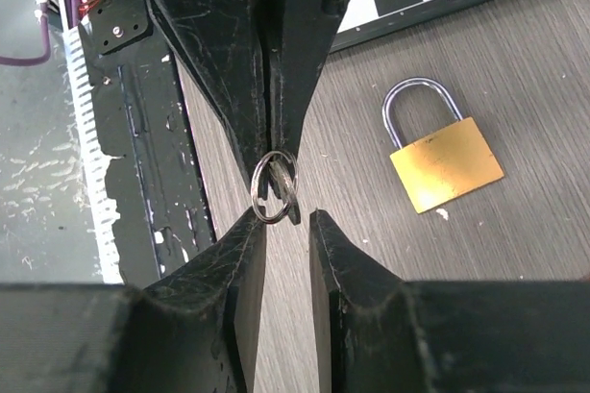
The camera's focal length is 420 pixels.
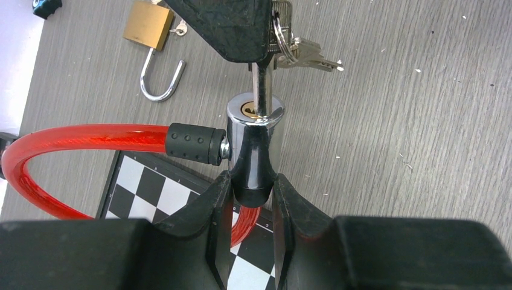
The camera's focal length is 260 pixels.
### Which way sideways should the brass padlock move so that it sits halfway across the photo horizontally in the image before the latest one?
left

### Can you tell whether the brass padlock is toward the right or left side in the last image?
left

